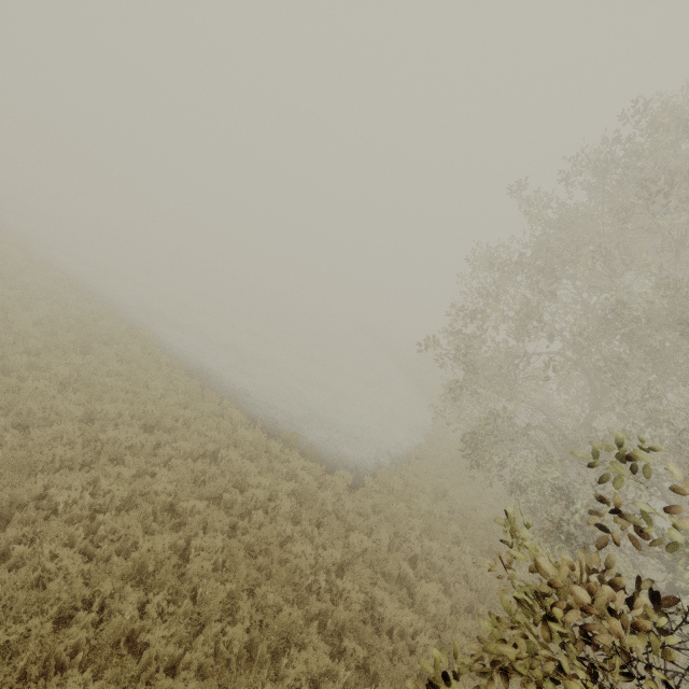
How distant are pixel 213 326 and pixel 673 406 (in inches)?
852

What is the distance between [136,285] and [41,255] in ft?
15.8

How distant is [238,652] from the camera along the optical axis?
17.4ft

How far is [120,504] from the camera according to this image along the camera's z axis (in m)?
6.60

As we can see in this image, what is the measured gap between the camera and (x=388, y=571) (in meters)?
8.07

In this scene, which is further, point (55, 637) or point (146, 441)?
point (146, 441)

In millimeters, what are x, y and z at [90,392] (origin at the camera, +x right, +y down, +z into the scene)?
(-6963, 1316, 9461)

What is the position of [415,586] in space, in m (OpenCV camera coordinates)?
(1.54, 5.26, 7.50)

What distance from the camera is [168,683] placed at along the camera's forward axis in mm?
4078

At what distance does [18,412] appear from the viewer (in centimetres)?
762

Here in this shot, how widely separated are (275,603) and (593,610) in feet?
19.6

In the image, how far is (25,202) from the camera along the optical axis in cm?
3192

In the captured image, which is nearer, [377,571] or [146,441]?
[377,571]

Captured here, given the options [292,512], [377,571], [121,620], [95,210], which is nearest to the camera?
[121,620]

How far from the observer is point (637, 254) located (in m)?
9.37

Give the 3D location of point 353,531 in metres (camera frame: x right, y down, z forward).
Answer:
(0.24, 4.81, 8.87)

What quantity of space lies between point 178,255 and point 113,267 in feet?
77.0

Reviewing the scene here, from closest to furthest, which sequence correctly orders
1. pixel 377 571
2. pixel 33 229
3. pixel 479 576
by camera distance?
pixel 377 571 < pixel 479 576 < pixel 33 229

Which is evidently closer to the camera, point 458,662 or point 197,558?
point 458,662

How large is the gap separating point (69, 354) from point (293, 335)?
21698 millimetres
